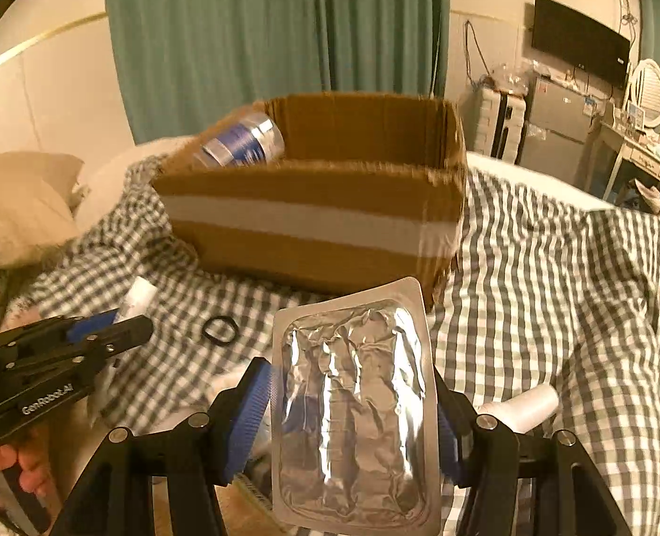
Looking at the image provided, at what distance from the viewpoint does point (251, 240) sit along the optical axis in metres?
0.244

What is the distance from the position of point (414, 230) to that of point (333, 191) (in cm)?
6.0

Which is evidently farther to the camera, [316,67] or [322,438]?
[316,67]

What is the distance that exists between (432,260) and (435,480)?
0.160 m

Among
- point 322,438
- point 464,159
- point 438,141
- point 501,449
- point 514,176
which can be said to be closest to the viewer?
point 501,449

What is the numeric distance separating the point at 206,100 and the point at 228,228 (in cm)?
117.5

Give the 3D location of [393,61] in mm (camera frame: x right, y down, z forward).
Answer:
(420, -1465, 1636)

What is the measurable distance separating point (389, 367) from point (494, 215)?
316 mm

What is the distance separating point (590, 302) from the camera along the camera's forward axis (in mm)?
232

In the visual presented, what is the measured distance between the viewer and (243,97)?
4.151ft

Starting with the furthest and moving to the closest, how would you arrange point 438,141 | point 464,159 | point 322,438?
point 438,141, point 464,159, point 322,438

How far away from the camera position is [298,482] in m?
0.086

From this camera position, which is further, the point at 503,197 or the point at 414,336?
the point at 503,197

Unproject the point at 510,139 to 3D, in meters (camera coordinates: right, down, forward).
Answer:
(0.994, -0.741, 1.291)

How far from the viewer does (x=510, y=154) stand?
1.348m

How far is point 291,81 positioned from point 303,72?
158 mm

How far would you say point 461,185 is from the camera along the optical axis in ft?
0.531

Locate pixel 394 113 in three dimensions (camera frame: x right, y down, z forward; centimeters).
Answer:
(8.1, -20.0, 33.1)

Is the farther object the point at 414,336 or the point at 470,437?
the point at 414,336

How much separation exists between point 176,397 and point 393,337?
224 mm

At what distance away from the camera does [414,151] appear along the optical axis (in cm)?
35.5

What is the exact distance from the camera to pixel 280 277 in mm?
276

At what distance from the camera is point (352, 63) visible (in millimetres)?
1750
